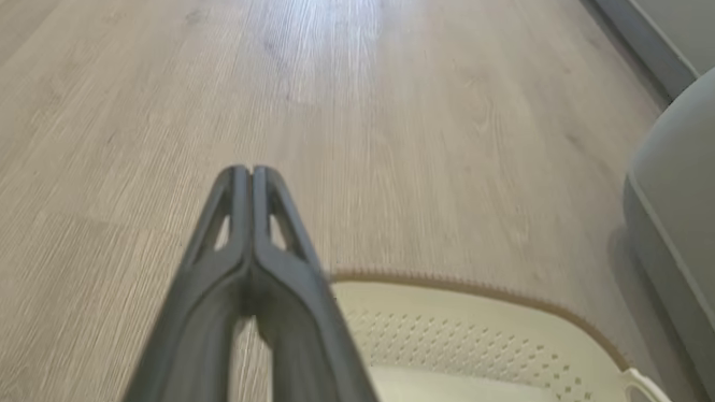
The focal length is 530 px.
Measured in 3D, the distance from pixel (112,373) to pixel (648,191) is sixty-four centimetres.
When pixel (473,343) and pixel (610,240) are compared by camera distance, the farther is pixel (610,240).
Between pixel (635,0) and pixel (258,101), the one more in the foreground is pixel (258,101).
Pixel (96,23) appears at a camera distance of eighty-nine centimetres.
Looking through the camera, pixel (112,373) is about fifty-two centimetres away.
